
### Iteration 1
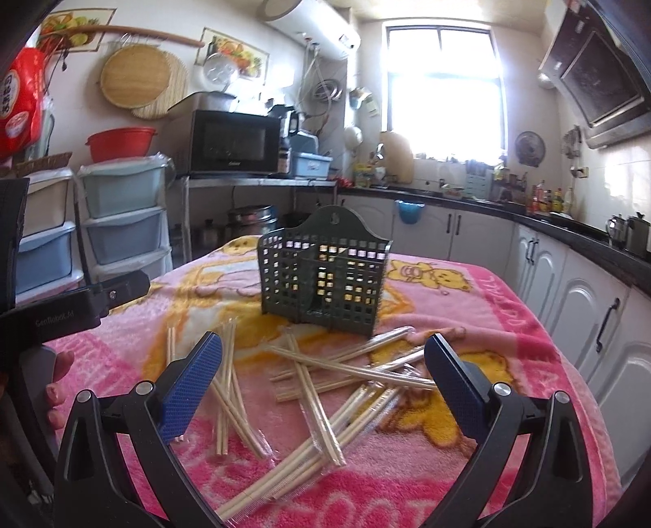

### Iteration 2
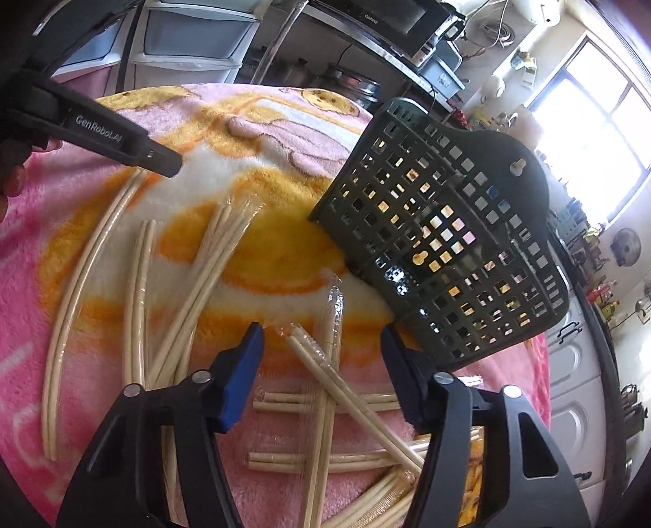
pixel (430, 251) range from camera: 155 mm.
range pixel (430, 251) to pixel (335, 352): 89 mm.
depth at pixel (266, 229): 174 mm.
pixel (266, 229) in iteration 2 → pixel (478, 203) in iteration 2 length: 172 mm.
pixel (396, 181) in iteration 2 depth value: 150 mm.
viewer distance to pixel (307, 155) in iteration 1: 1437 mm.
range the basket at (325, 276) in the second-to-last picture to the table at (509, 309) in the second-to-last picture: 376 mm.
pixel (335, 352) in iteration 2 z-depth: 135 mm.
